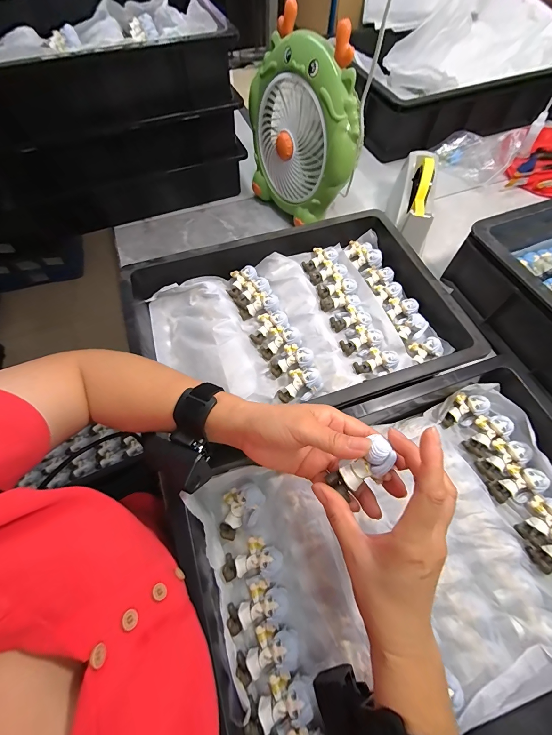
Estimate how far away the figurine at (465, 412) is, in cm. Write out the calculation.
Opposite edges: (445, 413), (490, 404)
True span ≈ 6.4 cm
Span in the image = √((490 - 445)² + (413 - 404)²) = 46 px
Focal length ≈ 300 px
Distance from the camera = focal length · true span / span in the image = 300 · 6.4 / 46 = 41.7 cm
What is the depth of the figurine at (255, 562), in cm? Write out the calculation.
Opposite edges: (221, 569), (282, 557)
True span ≈ 6.8 cm
Span in the image = √((282 - 221)² + (569 - 557)²) = 62 px
Distance from the camera = focal length · true span / span in the image = 300 · 6.8 / 62 = 32.9 cm
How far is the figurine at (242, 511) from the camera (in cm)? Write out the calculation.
Opposite edges: (232, 488), (232, 541)
True span ≈ 6.2 cm
Span in the image = 541 - 488 = 53 px
Distance from the camera = focal length · true span / span in the image = 300 · 6.2 / 53 = 35.1 cm
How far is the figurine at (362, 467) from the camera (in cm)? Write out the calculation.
Opposite edges: (337, 492), (389, 444)
True span ≈ 6.0 cm
Span in the image = √((389 - 337)² + (492 - 444)²) = 71 px
Distance from the camera = focal length · true span / span in the image = 300 · 6.0 / 71 = 25.4 cm
